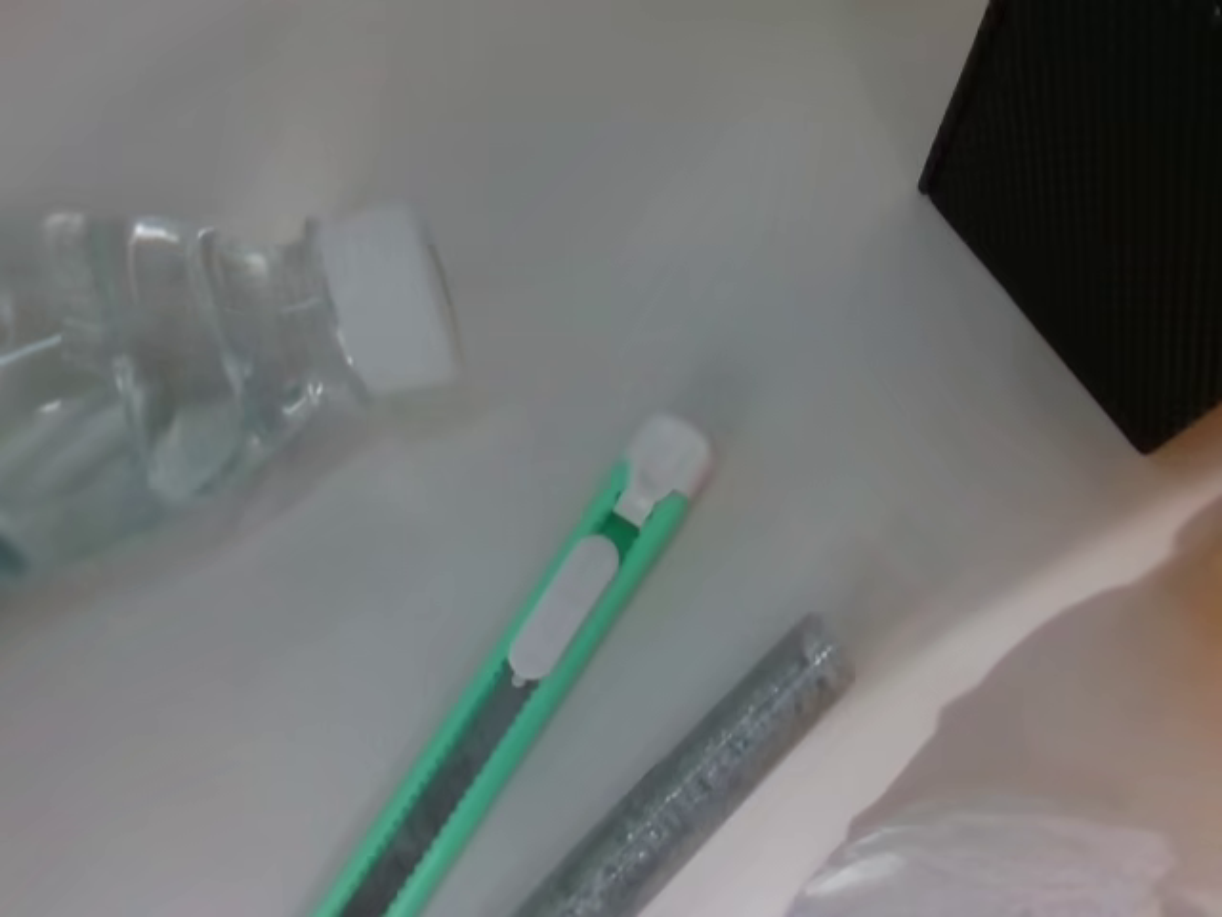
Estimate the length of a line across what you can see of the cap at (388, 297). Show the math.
Real size ≈ 4.0 cm
Endpoints: (366, 211), (412, 389)
Apparent size = √((412 - 366)² + (389 - 211)²) = 184 px
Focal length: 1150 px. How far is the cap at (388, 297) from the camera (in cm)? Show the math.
Depth = focal length × real size / apparent size = 1150 × 4.0 / 184 = 25.0 cm
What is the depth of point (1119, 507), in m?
0.22
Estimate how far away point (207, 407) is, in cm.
22.5
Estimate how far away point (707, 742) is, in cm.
21.0
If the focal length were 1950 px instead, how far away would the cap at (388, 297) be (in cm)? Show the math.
Depth = focal length × real size / apparent size = 1950 × 4.0 / 184 = 42.4 cm
